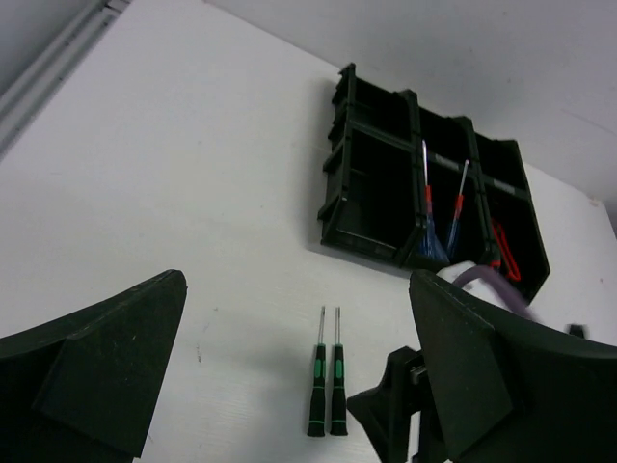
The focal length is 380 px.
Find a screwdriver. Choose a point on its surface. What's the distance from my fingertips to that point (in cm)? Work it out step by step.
Where the fingertips would meet: pixel (296, 277), depth ≈ 14.9 cm
Screwdriver: pixel (318, 397), depth ≈ 40.3 cm
Forward = object depth − fingertip depth = 40.3 − 14.9 = 25.4 cm
Right of the fingertips ≈ 1.4 cm
Down from the fingertips ≈ 15.7 cm
Total distance = √(forward² + right² + down²) = √(25.4² + 1.4² + 15.7²) = 29.9 cm
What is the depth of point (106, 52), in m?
0.514
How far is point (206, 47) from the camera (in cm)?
59.7
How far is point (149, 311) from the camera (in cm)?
11.7
